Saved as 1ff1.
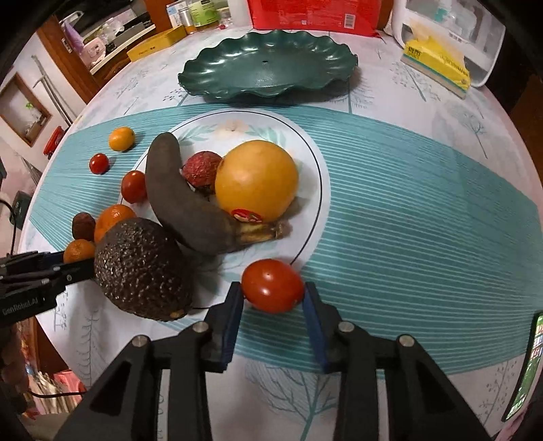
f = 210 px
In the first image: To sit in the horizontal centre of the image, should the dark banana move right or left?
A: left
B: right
B

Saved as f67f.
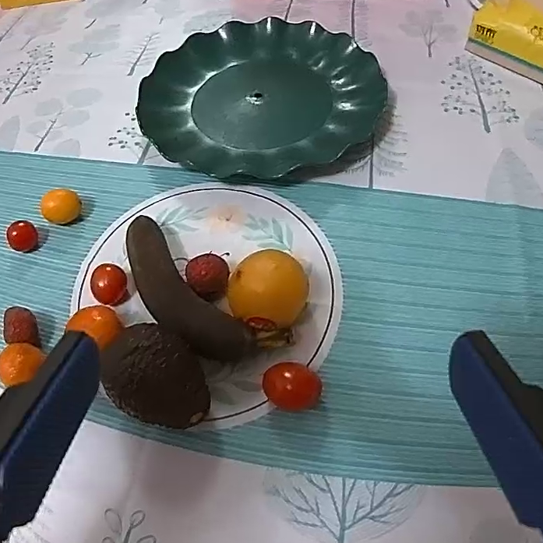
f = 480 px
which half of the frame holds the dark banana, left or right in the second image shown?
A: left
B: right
A

